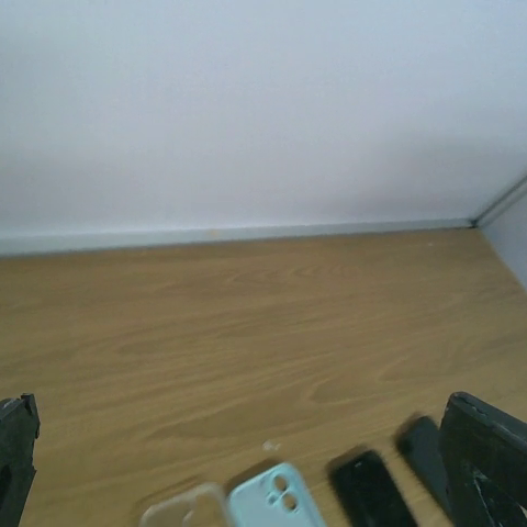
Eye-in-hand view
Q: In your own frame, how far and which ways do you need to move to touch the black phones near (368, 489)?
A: Right by 13.8 cm; down by 32.3 cm; forward by 22.8 cm.
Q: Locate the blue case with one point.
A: (276, 496)
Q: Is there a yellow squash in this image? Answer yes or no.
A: No.
